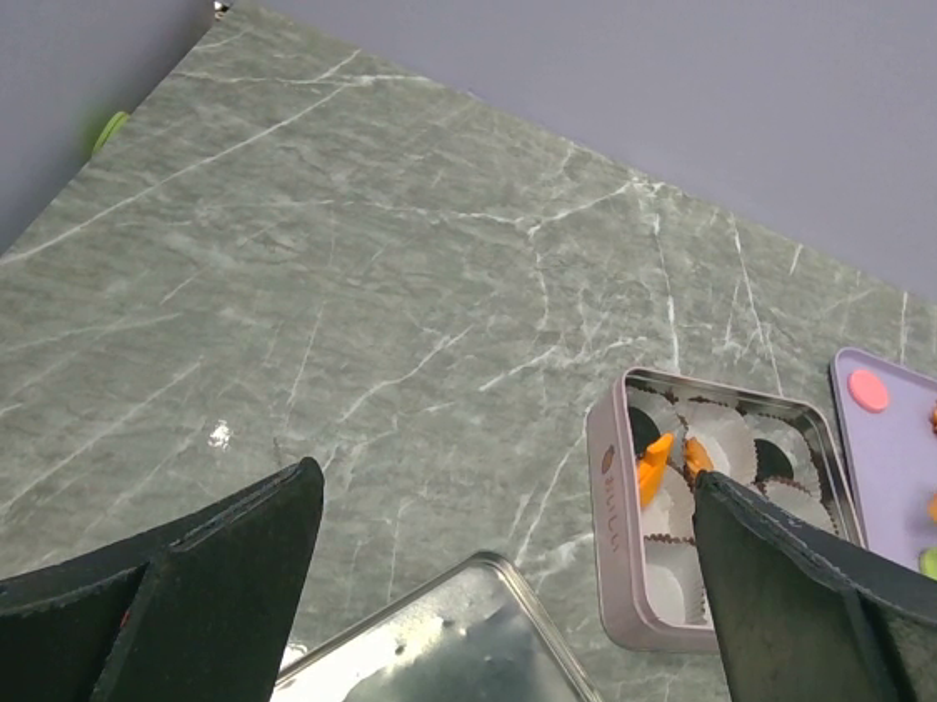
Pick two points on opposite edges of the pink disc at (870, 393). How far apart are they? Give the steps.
Actual size ~ 4.4 cm
Edge pixels: (851, 374), (884, 407)
Size in the image = sqrt((884 - 851)**2 + (407 - 374)**2) = 47 px
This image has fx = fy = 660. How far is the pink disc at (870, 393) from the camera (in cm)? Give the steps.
Distance from the camera = focal length * actual size / size in the image = 660 * 4.4 / 47 = 61.8 cm
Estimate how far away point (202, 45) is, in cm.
55.2
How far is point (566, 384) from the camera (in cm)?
50.7
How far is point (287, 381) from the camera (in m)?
0.424
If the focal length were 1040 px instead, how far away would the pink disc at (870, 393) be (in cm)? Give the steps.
Distance from the camera = focal length * actual size / size in the image = 1040 * 4.4 / 47 = 97.4 cm
